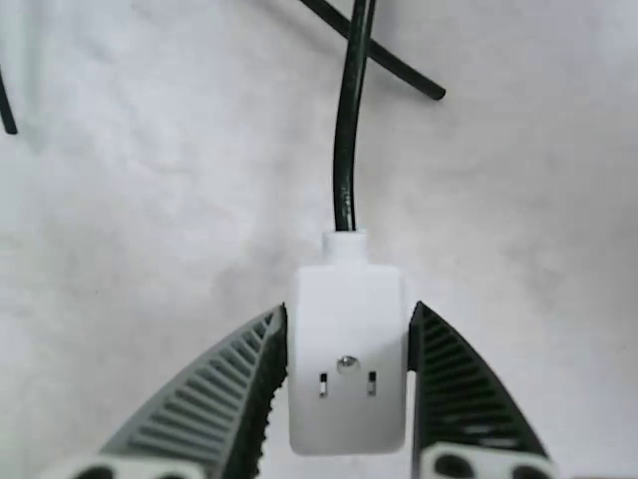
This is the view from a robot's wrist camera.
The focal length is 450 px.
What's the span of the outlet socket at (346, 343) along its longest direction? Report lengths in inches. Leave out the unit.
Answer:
2.2
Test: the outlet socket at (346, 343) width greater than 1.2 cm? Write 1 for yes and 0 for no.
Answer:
1
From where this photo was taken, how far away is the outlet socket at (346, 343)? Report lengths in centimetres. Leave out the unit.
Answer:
11.3
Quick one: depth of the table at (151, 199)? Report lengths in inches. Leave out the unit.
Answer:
5.8
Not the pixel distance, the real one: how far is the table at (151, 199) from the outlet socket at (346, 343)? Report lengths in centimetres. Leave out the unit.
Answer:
7.9
